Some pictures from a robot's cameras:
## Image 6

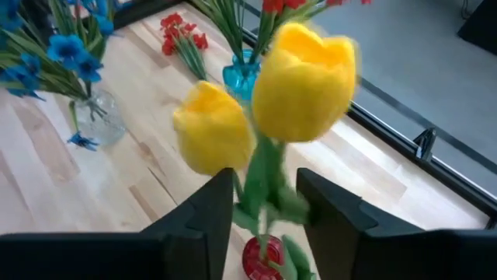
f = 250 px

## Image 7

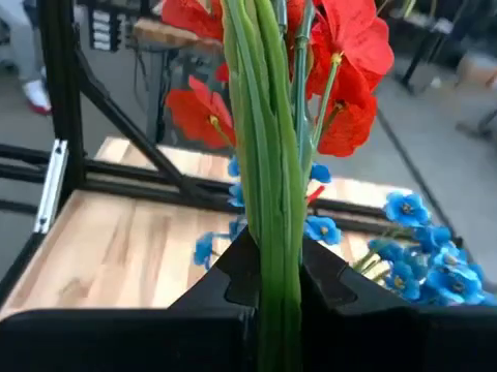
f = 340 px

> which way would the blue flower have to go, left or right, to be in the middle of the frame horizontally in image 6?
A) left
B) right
B
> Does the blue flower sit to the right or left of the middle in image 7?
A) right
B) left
A
